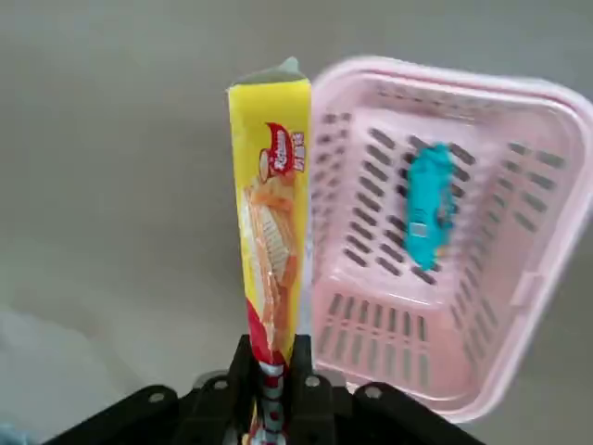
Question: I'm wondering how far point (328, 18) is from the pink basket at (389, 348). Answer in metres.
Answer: It comes to 0.35 metres.

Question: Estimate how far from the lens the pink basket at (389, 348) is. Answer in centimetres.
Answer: Looks like 37 centimetres.

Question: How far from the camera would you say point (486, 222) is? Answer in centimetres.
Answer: The camera is 36 centimetres from point (486, 222).

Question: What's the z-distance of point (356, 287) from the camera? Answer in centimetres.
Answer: I'd say 45 centimetres.

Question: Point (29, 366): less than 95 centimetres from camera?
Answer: Yes

